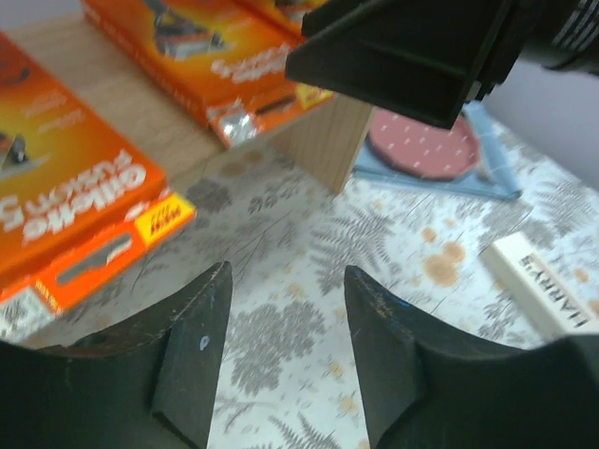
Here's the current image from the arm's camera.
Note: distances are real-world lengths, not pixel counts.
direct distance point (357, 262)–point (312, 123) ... 19 cm
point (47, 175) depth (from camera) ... 17 cm
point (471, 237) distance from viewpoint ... 53 cm
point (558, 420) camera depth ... 4 cm
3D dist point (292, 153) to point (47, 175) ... 39 cm
